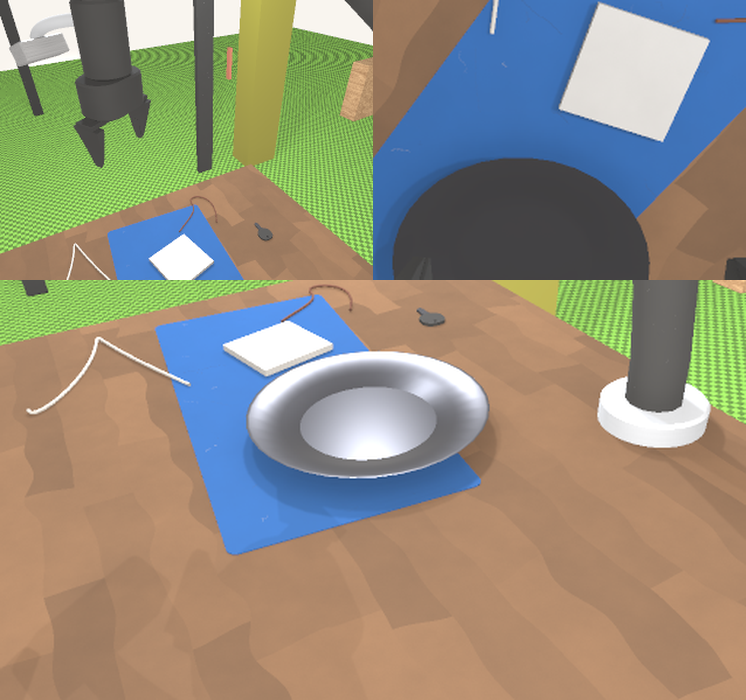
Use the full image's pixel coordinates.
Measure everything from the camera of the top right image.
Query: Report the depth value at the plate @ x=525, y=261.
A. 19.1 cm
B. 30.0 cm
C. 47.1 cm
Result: C
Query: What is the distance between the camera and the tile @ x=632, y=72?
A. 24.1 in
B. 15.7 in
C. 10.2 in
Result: B
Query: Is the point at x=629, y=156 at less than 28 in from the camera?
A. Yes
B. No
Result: A
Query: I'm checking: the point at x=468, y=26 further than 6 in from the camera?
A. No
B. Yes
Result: B
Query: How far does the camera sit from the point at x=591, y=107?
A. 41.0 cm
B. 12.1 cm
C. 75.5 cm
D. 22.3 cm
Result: A
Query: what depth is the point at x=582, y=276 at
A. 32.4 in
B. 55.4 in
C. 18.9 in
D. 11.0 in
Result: C
